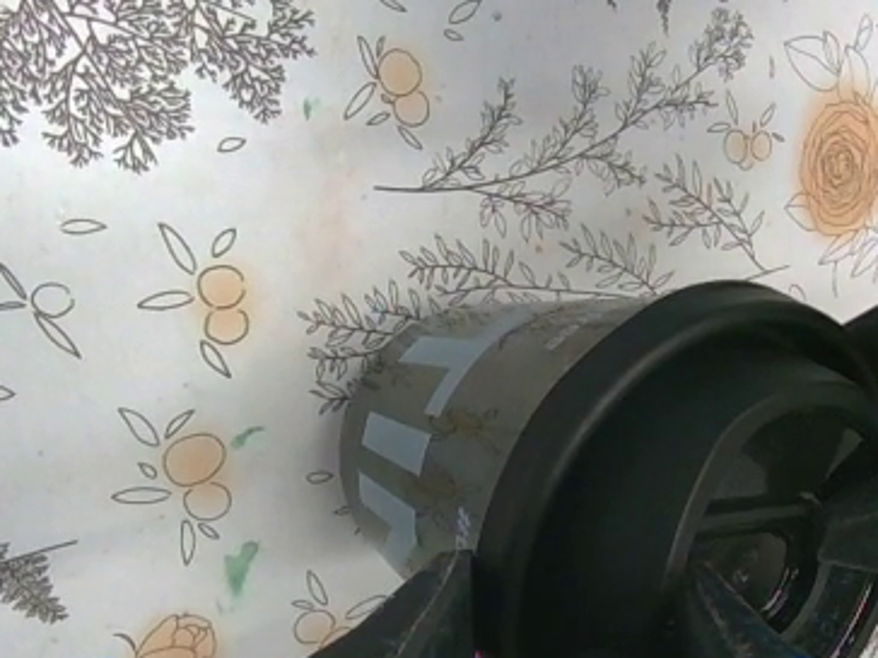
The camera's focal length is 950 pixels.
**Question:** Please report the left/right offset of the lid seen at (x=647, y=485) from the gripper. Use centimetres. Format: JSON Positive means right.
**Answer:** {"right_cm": 1.1}

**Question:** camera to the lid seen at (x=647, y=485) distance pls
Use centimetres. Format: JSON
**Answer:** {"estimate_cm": 13.2}

